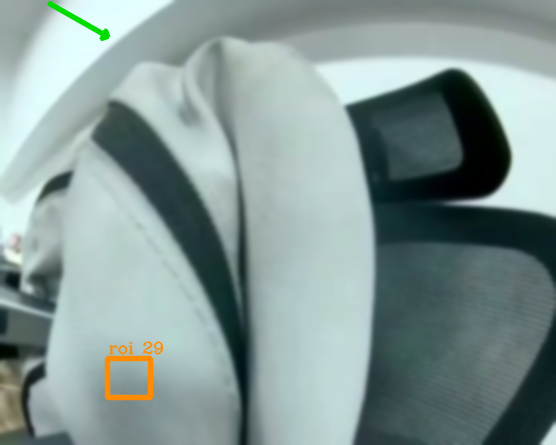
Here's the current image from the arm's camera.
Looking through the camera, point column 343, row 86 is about 16in away.
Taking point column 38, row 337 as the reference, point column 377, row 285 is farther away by 7in.
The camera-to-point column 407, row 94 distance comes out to 11in.
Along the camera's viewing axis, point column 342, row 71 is 16in out.
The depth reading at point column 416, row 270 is 9in.
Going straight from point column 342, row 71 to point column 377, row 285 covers 15in.
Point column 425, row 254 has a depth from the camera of 9in.
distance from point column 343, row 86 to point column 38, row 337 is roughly 21in
